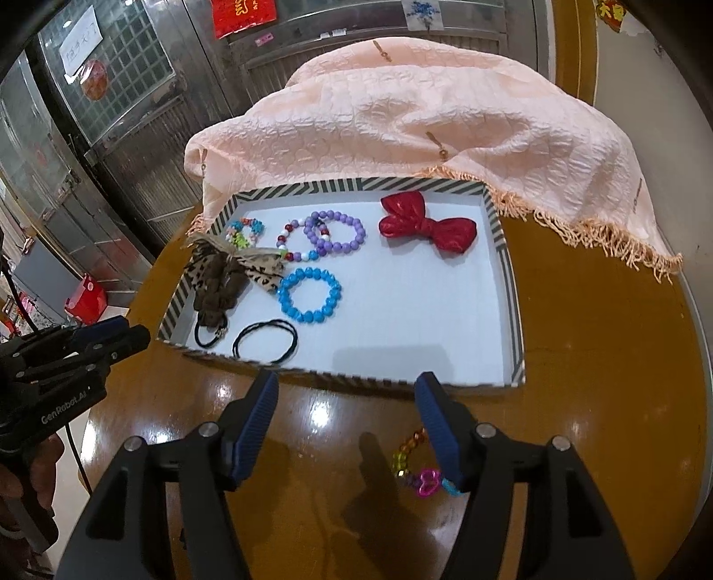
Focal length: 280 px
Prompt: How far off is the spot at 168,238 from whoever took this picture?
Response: 115.0 cm

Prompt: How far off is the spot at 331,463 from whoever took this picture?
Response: 18.0 cm

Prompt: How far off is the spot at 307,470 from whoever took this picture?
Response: 18.0 cm

